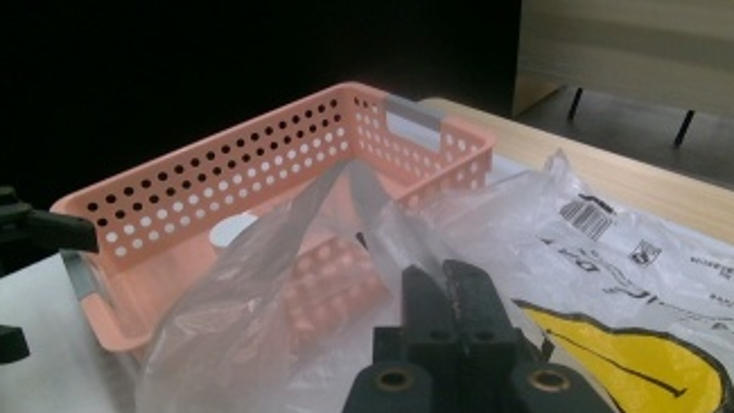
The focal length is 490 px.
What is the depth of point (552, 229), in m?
0.374
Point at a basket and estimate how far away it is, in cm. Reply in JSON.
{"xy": [156, 208], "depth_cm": 42.3}
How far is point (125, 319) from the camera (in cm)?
32.1
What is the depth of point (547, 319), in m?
0.314
